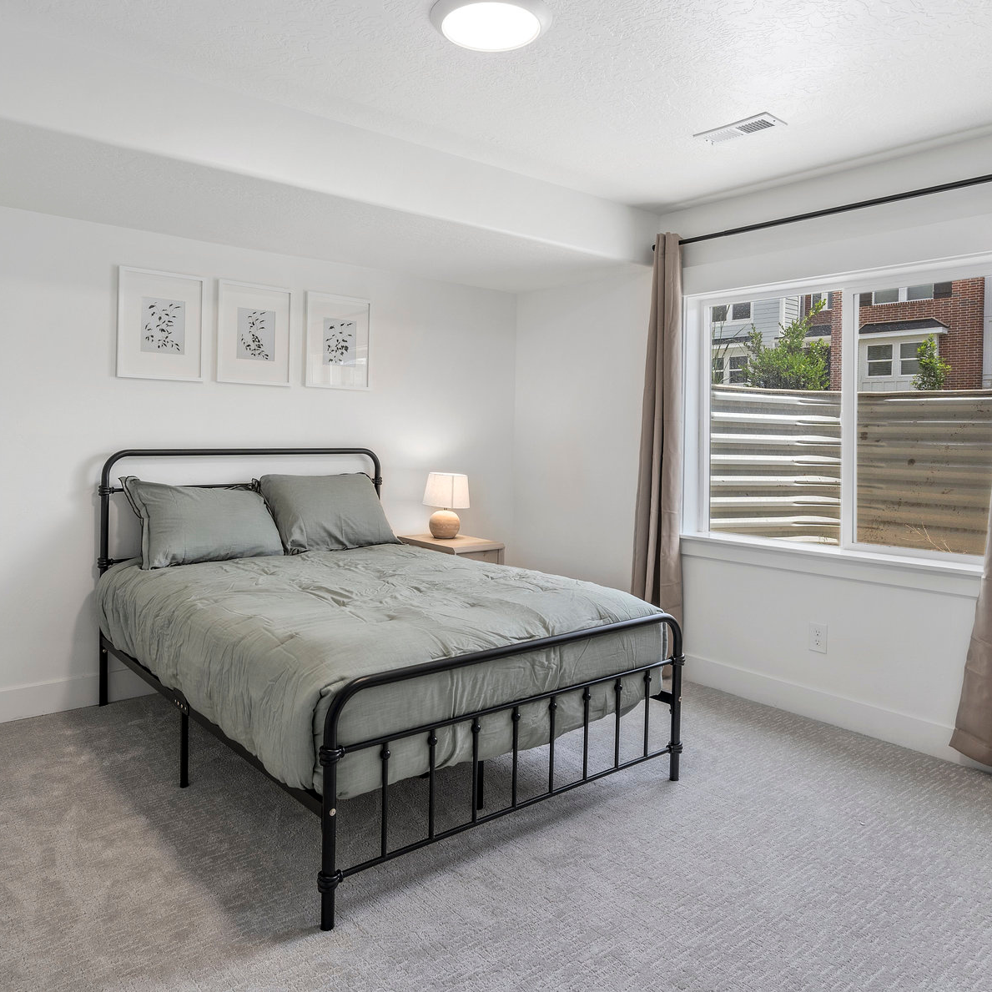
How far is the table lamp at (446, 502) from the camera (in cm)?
462.3
